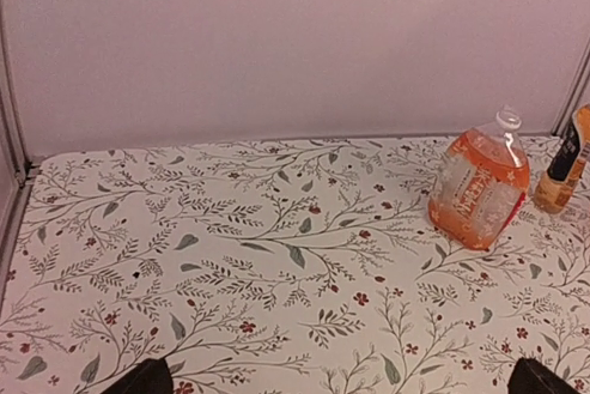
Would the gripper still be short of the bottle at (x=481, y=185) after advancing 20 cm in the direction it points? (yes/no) yes
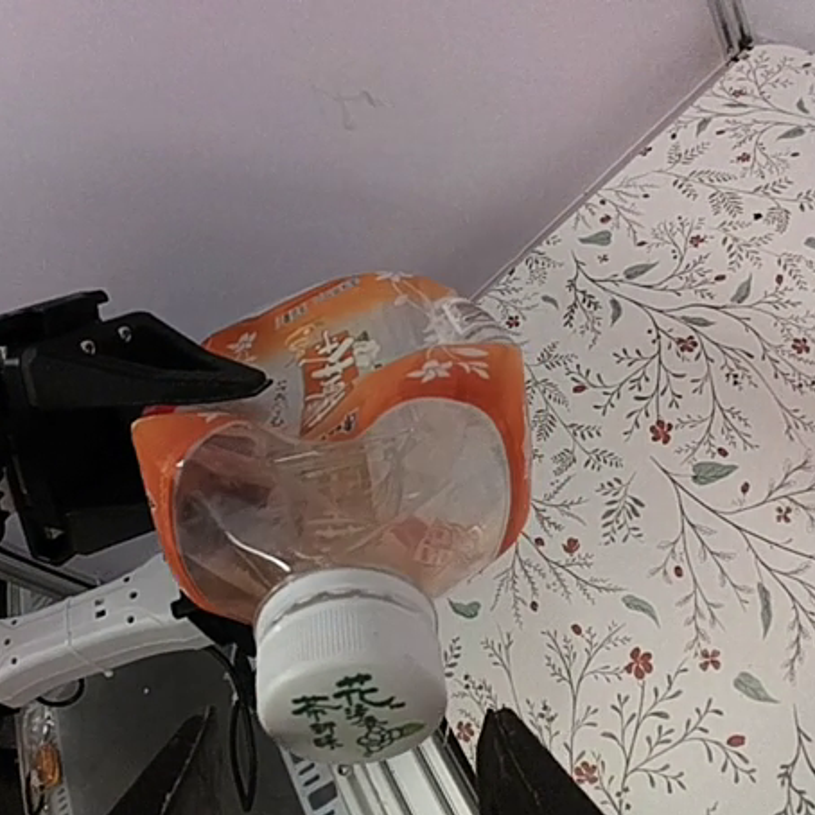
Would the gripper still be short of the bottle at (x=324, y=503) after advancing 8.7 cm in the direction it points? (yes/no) no
